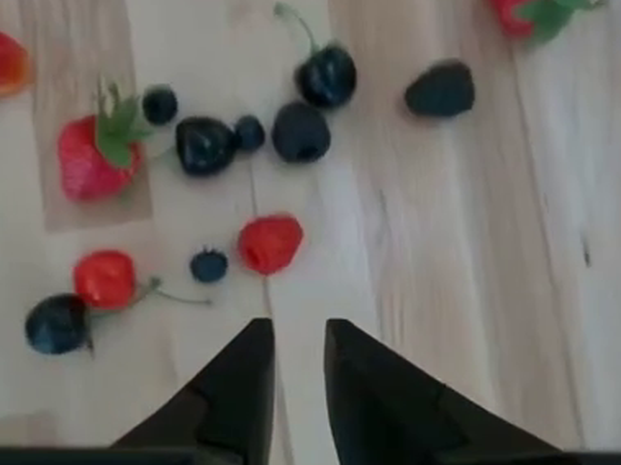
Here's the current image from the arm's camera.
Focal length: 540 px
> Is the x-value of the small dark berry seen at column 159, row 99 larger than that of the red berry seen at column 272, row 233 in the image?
No.
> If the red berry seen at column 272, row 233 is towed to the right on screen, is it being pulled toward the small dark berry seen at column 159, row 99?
No.
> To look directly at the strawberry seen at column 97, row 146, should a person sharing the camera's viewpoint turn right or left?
Left.
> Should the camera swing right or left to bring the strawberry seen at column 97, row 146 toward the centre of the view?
Left.
